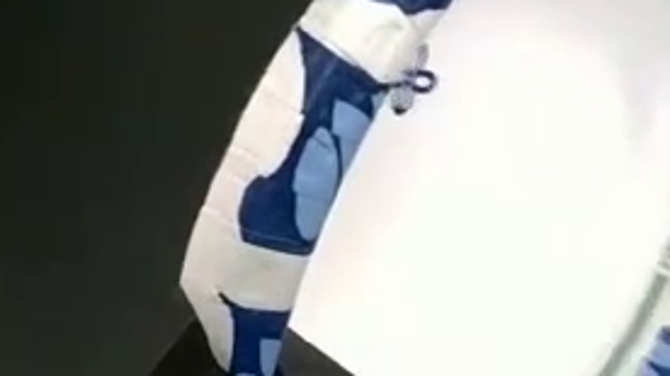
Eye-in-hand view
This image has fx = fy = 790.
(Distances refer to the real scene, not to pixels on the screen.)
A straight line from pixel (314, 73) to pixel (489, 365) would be 11.0 cm long.
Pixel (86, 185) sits 27.6 cm from the camera.
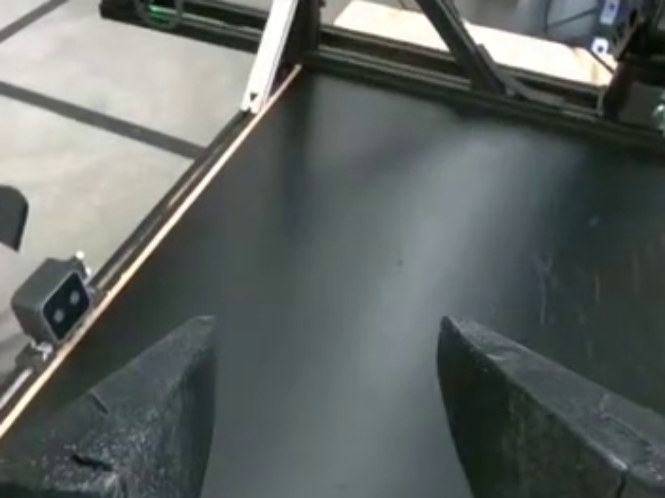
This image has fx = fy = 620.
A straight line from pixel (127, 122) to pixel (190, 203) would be 172.6 cm long.
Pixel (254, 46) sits 76.1 cm from the camera.
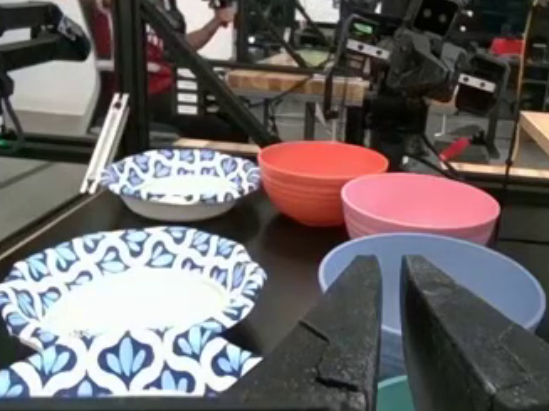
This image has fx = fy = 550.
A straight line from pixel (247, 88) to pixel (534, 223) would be 170.6 cm long.
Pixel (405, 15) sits 57.8 cm from the camera.
